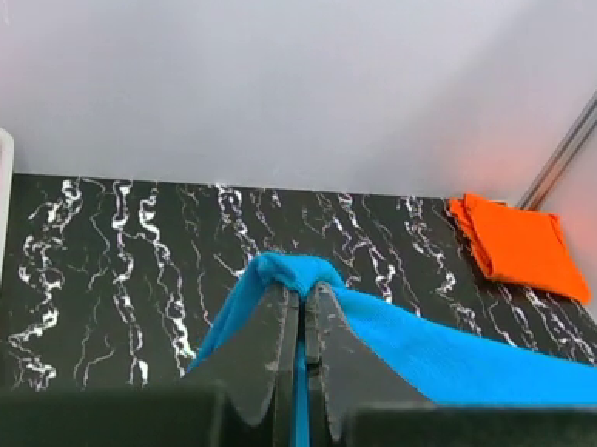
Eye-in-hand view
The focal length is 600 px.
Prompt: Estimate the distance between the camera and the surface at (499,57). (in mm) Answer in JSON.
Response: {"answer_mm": 944}

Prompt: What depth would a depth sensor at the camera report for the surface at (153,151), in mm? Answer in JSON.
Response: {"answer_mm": 898}

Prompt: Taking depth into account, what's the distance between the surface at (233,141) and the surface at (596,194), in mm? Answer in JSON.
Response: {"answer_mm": 667}

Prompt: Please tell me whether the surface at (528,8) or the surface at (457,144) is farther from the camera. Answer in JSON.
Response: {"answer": "surface at (457,144)"}

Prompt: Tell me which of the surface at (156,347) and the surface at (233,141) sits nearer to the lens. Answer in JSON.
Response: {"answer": "surface at (156,347)"}

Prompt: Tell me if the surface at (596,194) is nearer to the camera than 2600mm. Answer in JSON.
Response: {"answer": true}

